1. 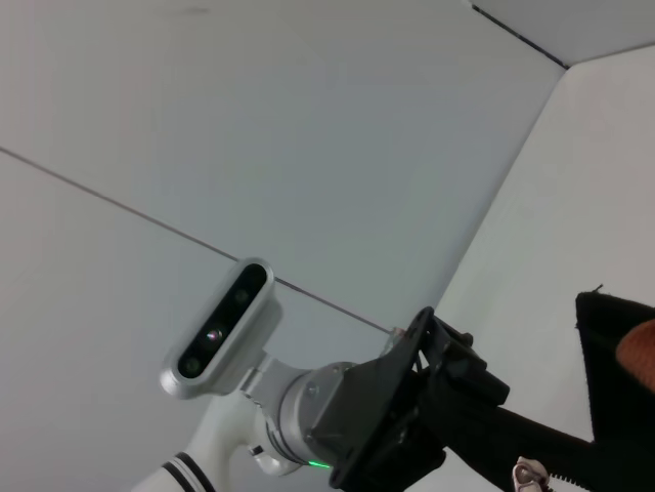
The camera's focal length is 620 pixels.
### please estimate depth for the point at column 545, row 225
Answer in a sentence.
The camera is 0.658 m from the point at column 545, row 225.

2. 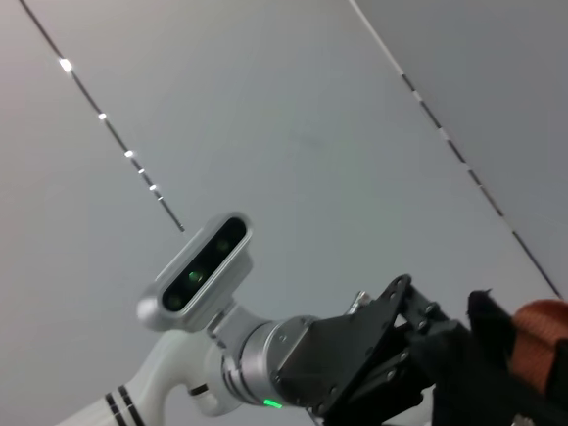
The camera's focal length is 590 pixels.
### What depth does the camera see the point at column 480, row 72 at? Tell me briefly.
It's 0.740 m away.

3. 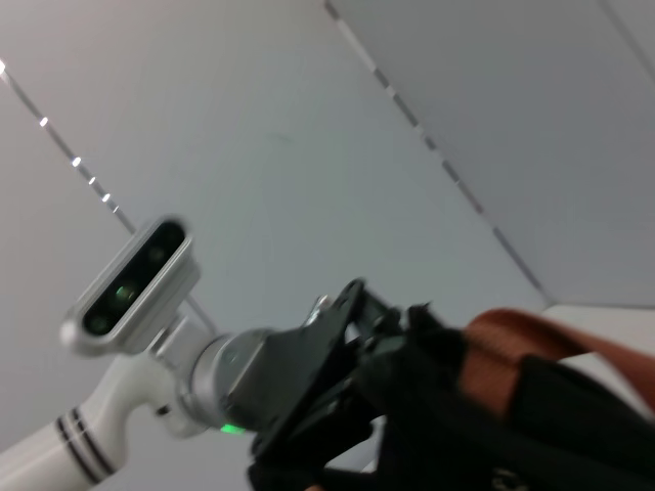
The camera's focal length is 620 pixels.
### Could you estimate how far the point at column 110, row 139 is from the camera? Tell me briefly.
About 0.810 m from the camera.

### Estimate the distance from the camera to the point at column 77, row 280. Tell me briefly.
I'd say 0.791 m.

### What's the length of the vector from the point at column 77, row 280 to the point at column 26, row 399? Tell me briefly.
It comes to 0.157 m.

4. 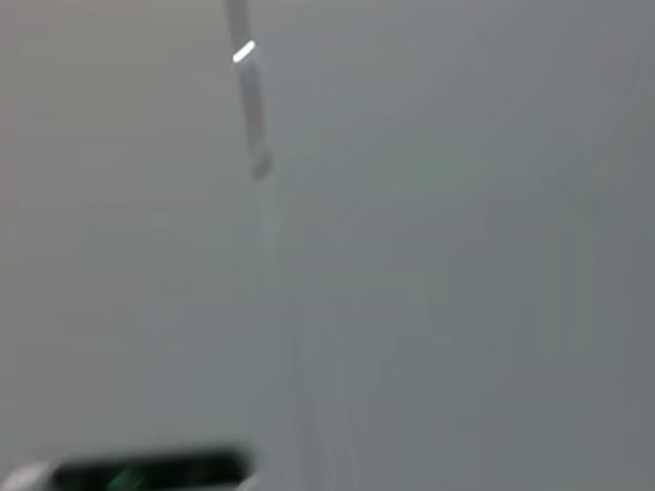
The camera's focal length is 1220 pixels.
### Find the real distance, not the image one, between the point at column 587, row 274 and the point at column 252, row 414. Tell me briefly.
Close to 0.263 m.

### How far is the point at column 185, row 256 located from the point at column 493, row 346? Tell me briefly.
It's about 0.226 m.

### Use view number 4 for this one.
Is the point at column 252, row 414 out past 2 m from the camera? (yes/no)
no

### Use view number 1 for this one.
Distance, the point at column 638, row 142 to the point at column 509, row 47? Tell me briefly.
It comes to 0.253 m.

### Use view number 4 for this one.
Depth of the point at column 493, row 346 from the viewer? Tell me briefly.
Depth: 0.872 m.

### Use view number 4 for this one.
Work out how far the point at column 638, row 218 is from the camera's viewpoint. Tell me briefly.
Depth: 0.899 m.

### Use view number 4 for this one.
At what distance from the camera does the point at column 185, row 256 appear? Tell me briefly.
Approximately 0.861 m.

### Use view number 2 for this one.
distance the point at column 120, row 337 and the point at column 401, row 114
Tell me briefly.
roughly 0.523 m

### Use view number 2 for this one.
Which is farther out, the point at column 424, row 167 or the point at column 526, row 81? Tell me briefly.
The farther one is the point at column 424, row 167.

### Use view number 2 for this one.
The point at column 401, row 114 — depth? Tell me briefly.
It's roughly 0.902 m from the lens.

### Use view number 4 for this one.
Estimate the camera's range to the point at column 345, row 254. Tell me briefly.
Estimated at 0.873 m.

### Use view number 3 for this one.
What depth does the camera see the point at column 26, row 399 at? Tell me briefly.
It's 0.771 m away.

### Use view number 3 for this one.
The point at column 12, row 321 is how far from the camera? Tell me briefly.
Roughly 0.772 m from the viewpoint.

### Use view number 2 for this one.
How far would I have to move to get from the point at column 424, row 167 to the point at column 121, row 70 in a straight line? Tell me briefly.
About 0.469 m apart.

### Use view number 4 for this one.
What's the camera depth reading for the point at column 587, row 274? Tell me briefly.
That's 0.888 m.

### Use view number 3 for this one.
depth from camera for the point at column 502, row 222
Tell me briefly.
Somewhere near 0.870 m.

